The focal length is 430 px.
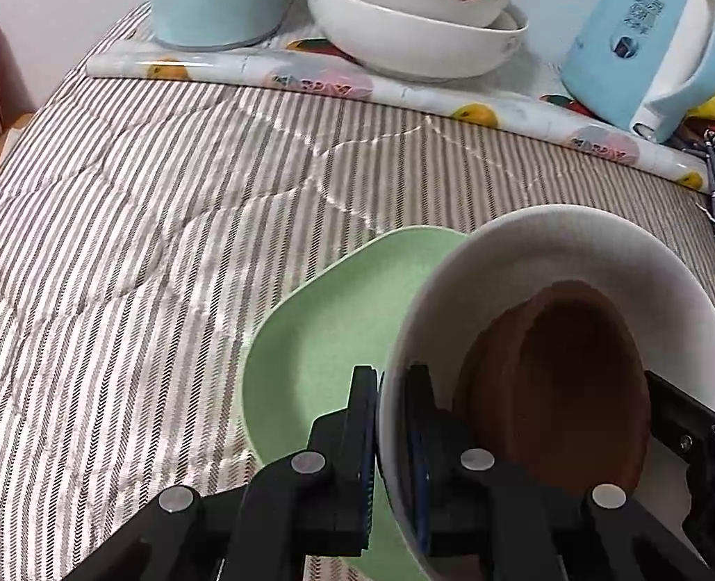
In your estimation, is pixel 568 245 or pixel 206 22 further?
pixel 206 22

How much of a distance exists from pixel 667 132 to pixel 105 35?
592mm

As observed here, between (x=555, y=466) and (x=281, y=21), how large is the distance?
0.418m

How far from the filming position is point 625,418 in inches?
4.45

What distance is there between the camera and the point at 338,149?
0.912 feet

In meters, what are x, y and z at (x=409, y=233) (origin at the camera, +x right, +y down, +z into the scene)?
(0.022, -0.025, 0.182)

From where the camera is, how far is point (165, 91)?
28.7 centimetres

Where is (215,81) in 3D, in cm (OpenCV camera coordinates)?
(-11.3, -16.0, 29.2)

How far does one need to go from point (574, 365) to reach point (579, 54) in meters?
0.374

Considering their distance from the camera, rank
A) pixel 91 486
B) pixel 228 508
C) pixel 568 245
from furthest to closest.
pixel 91 486, pixel 568 245, pixel 228 508

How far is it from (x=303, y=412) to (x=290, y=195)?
0.450 feet

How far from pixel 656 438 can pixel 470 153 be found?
24.1 cm

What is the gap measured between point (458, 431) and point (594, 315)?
0.202 ft

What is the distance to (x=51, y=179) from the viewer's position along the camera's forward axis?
0.769ft

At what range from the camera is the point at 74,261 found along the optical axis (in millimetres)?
211

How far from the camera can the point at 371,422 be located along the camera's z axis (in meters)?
0.093

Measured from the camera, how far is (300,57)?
30.6 cm

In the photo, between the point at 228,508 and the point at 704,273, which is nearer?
the point at 228,508

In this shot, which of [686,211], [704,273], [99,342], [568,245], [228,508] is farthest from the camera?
[686,211]

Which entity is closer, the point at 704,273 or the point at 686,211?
the point at 704,273

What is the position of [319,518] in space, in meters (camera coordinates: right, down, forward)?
(-0.008, 0.041, 0.070)

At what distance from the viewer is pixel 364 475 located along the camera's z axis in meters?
0.078

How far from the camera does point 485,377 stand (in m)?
0.109
